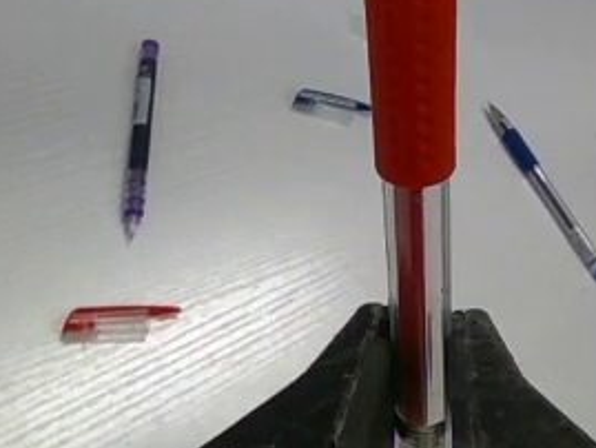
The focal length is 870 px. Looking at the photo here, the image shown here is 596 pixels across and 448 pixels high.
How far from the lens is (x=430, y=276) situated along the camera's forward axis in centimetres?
11.6

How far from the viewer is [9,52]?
0.46m

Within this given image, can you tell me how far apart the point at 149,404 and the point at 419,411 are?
278 millimetres

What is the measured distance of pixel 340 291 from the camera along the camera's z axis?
0.45 metres

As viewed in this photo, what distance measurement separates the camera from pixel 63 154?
44.2 centimetres

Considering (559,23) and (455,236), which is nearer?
(455,236)

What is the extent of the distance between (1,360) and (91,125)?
0.13 m

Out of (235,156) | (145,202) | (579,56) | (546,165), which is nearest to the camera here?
(145,202)

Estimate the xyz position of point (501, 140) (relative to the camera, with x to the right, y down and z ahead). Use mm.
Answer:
(130, -53, 540)

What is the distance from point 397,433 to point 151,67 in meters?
0.37

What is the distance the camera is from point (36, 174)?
43.2 centimetres

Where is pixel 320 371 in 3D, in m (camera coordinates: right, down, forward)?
(0.003, 0.019, 0.112)

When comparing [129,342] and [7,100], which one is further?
[7,100]

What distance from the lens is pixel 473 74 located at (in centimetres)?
56.4

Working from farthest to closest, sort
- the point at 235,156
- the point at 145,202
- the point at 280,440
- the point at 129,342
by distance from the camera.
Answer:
the point at 235,156 > the point at 145,202 > the point at 129,342 > the point at 280,440

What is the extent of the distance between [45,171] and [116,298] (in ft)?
0.24

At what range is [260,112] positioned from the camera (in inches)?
19.37

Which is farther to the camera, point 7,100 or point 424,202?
point 7,100

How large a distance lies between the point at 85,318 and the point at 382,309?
280mm

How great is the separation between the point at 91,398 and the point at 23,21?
205 mm

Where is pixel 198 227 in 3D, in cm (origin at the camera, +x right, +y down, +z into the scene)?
(-4.7, 0.2, 44.4)

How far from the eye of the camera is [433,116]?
0.10 meters

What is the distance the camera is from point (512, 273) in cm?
48.9
